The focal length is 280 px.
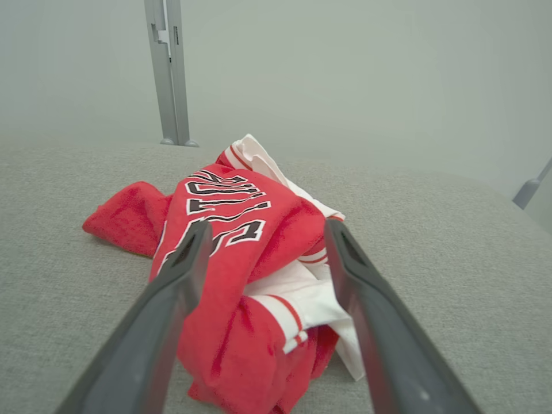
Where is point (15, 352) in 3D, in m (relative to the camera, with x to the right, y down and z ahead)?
(-0.169, 0.095, 0.167)

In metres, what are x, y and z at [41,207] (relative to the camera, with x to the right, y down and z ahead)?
(-0.239, 0.001, 0.268)

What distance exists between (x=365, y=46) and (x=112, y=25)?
1.824ft

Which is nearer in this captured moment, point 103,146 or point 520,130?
point 103,146

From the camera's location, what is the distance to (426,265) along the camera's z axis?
27.9 cm

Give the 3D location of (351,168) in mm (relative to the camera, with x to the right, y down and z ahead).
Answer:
(113, -58, 435)

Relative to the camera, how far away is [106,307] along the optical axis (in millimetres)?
198

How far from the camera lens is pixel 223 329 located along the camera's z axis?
11.5 cm

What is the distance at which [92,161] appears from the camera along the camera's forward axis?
355 mm

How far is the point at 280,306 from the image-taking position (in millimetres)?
138

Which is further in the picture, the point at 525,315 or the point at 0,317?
the point at 525,315

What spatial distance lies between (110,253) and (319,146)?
0.604m

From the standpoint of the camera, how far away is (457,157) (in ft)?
2.477

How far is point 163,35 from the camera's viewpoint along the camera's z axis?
602 millimetres

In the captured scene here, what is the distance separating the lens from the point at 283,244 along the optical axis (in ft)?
0.587

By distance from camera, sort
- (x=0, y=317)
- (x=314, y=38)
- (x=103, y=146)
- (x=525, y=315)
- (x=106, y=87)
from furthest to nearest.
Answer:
(x=106, y=87)
(x=314, y=38)
(x=103, y=146)
(x=525, y=315)
(x=0, y=317)

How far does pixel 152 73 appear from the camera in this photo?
0.648 metres

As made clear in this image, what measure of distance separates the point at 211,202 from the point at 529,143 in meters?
0.875

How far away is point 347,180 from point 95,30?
652 millimetres

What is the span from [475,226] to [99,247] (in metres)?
0.409

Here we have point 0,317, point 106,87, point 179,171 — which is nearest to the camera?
point 0,317

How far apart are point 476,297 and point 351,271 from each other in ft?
0.788
